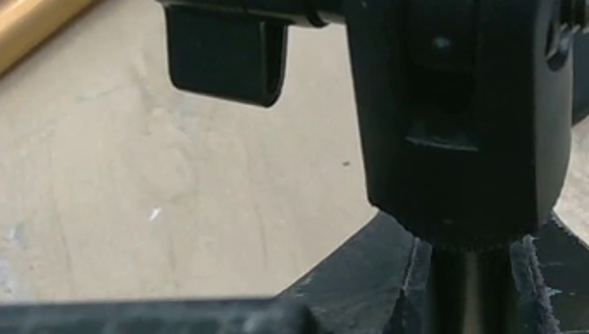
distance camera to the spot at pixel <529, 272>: 3.5 inches.
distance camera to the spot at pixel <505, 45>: 2.7 inches.
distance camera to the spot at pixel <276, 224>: 15.4 inches.
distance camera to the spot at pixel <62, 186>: 16.8 inches.
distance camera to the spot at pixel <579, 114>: 15.1 inches.
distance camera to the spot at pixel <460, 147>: 3.1 inches.
